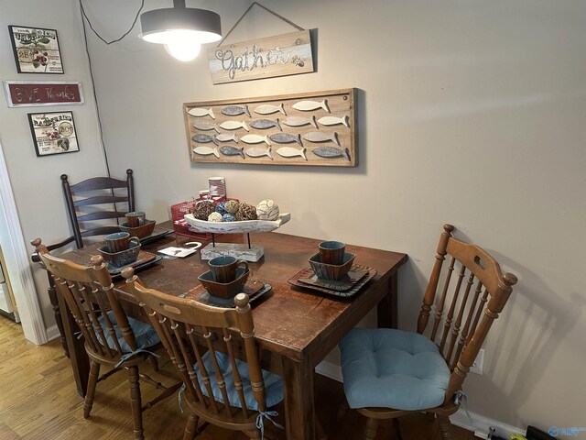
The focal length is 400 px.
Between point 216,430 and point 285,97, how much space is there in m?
1.56

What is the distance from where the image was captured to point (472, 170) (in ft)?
4.94

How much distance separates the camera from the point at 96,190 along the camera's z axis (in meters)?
2.72

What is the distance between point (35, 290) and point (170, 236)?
1.11 metres

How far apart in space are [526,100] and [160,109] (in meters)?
1.90

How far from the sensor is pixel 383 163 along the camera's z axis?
1.70 m

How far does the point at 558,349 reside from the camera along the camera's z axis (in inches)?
59.1

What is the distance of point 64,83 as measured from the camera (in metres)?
2.55

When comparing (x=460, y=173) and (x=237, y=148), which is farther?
(x=237, y=148)

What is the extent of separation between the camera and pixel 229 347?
1162mm

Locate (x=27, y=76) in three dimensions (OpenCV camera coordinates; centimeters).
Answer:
(-158, -86, 238)

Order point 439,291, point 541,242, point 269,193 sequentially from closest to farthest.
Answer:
point 541,242 → point 439,291 → point 269,193

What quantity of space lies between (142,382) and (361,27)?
82.0 inches

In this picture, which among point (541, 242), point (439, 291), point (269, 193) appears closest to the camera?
point (541, 242)

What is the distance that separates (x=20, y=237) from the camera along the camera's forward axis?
2.42 metres

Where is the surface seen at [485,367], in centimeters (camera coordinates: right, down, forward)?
(81, 62, 168)

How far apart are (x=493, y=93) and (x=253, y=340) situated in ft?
3.84

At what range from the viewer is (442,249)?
1.58m

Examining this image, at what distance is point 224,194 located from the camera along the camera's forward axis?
86.9 inches

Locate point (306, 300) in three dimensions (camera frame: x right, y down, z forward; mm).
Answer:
(46, 276, 1375)

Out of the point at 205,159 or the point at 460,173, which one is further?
the point at 205,159

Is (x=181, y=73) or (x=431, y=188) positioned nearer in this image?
(x=431, y=188)

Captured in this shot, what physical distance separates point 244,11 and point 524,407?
6.95 ft
